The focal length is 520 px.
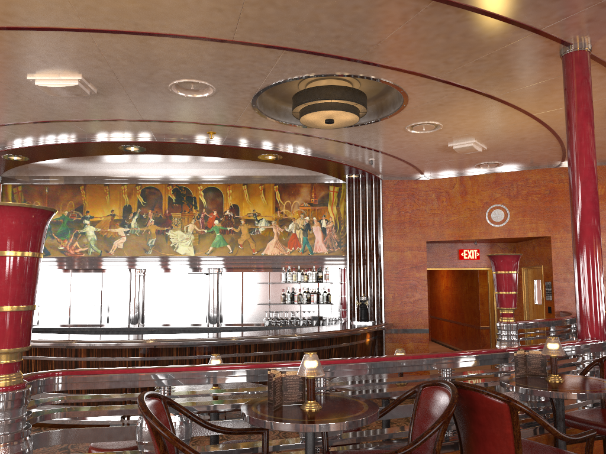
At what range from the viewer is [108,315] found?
9.54m

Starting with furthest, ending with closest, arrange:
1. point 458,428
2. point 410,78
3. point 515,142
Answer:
1. point 515,142
2. point 410,78
3. point 458,428

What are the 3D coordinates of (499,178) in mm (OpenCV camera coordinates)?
(3289, -941, 8796)

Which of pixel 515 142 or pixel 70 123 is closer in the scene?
pixel 70 123

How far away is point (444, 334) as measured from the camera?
47.3ft

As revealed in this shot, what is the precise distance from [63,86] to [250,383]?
128 inches

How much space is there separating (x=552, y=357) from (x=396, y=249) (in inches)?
243

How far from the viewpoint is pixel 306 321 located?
9248 mm

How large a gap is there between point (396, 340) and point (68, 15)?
281 inches

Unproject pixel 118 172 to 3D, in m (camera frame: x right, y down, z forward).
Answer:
(-3.35, -1.12, 9.54)

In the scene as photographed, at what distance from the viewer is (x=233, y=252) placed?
9.49m

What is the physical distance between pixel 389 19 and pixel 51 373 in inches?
125

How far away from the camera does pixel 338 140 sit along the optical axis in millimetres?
6979

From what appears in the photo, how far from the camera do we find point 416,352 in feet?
29.7

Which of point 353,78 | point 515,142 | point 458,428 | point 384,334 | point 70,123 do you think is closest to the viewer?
point 458,428

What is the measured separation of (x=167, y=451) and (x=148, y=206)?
26.0 feet

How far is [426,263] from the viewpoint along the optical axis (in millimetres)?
9212

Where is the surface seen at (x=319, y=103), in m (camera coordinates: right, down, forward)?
(0.17, -1.32, 5.30)

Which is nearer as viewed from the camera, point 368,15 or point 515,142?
point 368,15

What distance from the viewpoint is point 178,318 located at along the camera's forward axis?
376 inches

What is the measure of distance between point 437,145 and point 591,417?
463 centimetres

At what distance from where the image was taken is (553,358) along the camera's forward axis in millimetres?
3068

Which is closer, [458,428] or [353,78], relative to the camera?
[458,428]
